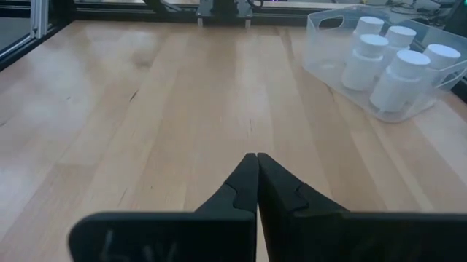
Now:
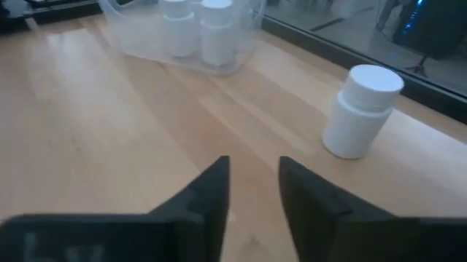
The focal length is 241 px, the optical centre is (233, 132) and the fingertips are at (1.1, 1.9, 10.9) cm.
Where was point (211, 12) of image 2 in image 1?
[403, 64]
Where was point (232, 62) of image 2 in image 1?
[398, 113]
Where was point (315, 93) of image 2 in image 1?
out of view
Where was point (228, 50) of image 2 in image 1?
[401, 101]
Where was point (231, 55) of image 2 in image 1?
[401, 106]
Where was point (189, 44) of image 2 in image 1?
[364, 81]
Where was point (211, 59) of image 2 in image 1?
[379, 103]
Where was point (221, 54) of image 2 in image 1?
[391, 103]
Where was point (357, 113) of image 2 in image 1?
out of view
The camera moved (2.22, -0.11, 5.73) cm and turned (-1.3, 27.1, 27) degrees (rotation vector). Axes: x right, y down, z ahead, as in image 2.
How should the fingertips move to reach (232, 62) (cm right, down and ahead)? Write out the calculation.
Same point in image 1: (398, 113)
Lens distortion: small, but the parallax is too slight for a reliable depth
Depth ≈ 30.5 cm
Right of the camera = (x - centre x) * depth / focal length = (232 - 233) * 30.5 / 241 = -0.1 cm
Down from the camera = (y - centre y) * depth / focal length = (62 - 132) * 30.5 / 241 = -8.9 cm
Offset = (right, down, depth) - fingertips = (-0.1, -8.9, 30.5) - (1.1, 1.9, 10.9) = (-1.2, -10.8, 19.6) cm
Would the fingertips close on that exact spot? no
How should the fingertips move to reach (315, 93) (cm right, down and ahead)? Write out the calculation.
Same point in image 1: out of view, so can't triangulate
Depth ≈ 27.6 cm
Right of the camera = (x - centre x) * depth / focal length = (315 - 233) * 27.6 / 241 = 9.4 cm
Down from the camera = (y - centre y) * depth / focal length = (93 - 132) * 27.6 / 241 = -4.5 cm
Offset = (right, down, depth) - fingertips = (9.4, -4.5, 27.6) - (1.1, 1.9, 10.9) = (8.3, -6.4, 16.7) cm
Would the fingertips close on that exact spot? no
